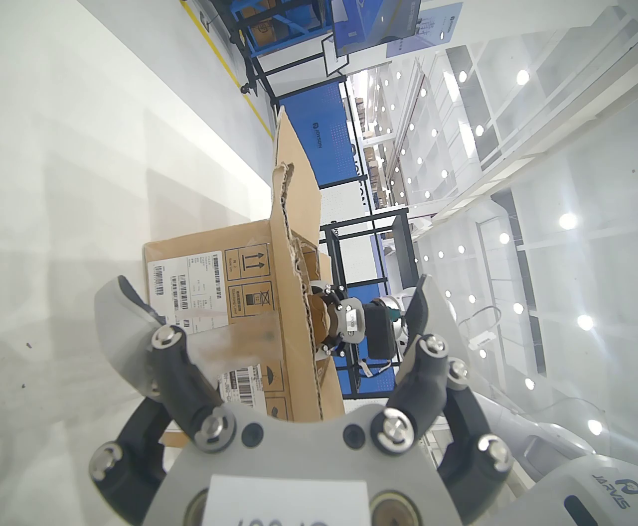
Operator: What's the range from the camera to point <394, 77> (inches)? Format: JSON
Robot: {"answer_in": 172.6}
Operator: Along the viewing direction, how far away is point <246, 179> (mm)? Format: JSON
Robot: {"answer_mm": 606}
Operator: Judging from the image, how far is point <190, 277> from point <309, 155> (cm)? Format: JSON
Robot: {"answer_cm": 349.7}
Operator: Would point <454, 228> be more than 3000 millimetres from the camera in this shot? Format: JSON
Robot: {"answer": true}
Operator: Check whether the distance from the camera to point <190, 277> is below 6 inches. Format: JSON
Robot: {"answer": false}
